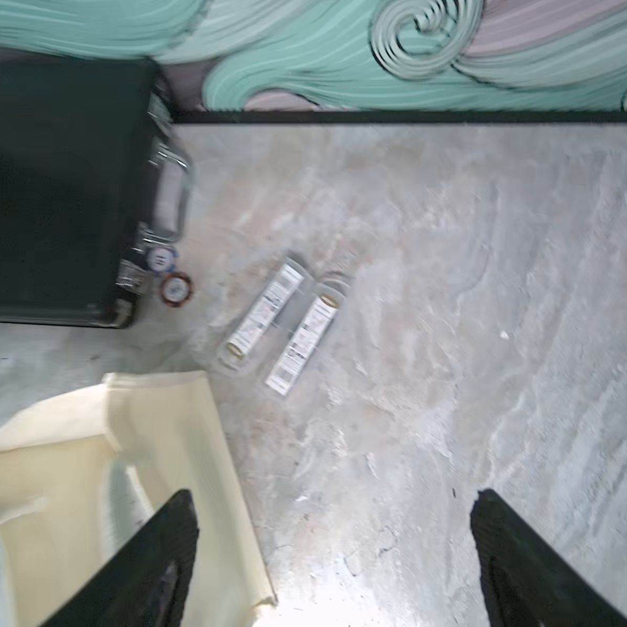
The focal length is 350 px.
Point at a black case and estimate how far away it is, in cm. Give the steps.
Position in the image: (45, 231)
Endpoints: (48, 323), (62, 57)
Size in pixels = sqrt((62 - 48)^2 + (323 - 57)^2) = 266 px
Physical size ≈ 30.2 cm
Depth = focal length * physical size / size in pixels = 350 * 30.2 / 266 = 39.7 cm
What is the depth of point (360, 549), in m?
0.349
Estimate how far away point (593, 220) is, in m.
0.430
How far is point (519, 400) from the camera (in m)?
0.378
